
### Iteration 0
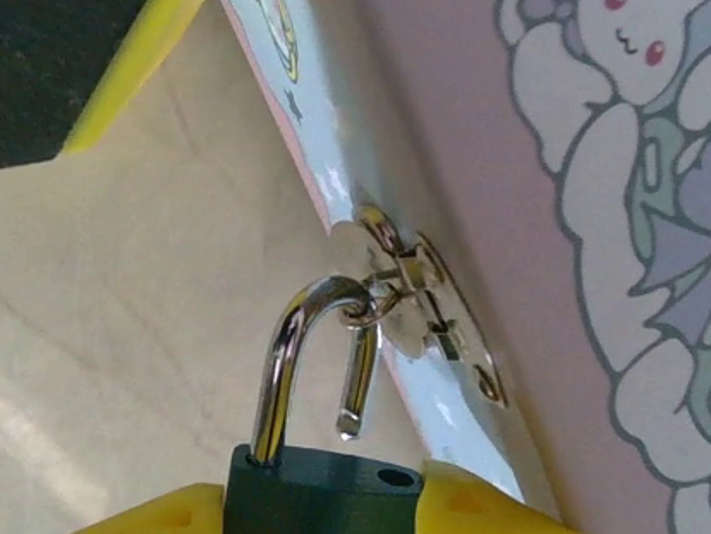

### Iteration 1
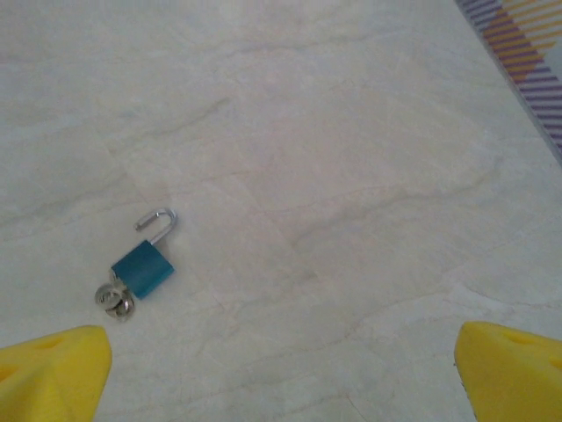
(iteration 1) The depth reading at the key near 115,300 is 0.186 meters.
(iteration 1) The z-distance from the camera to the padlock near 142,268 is 0.187 meters.
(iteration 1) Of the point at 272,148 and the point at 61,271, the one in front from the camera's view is the point at 61,271.
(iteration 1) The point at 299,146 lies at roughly 0.248 meters from the camera.
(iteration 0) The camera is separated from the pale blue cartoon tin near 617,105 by 0.074 meters.
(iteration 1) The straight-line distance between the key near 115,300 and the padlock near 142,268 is 0.022 meters.
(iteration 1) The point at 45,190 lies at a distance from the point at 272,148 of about 0.151 meters.
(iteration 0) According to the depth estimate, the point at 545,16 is 0.072 meters from the camera.
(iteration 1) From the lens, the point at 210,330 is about 0.185 meters away.
